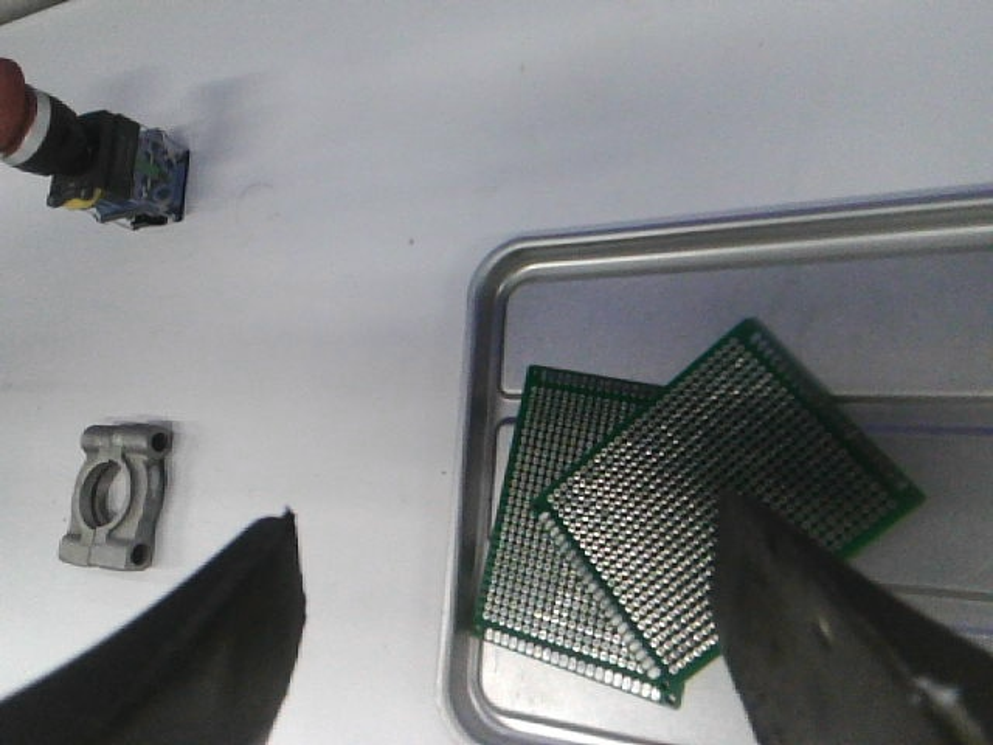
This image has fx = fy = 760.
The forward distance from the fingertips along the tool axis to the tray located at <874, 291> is 7.5 centimeters.
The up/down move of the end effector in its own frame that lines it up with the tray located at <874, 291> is 2.2 centimeters up.
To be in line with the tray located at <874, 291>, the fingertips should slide 8.8 centimeters right.
